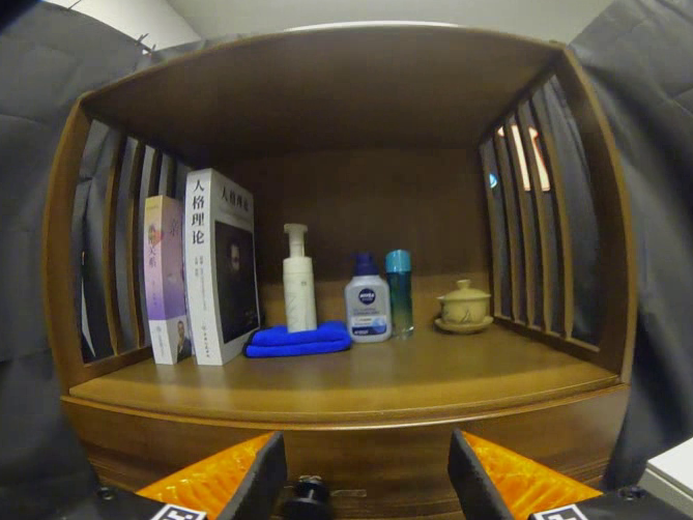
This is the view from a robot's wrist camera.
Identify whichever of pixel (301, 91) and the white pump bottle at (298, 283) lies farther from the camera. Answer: white pump bottle at (298, 283)
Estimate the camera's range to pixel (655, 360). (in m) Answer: 0.572
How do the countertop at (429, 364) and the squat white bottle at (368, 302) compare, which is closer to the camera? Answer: countertop
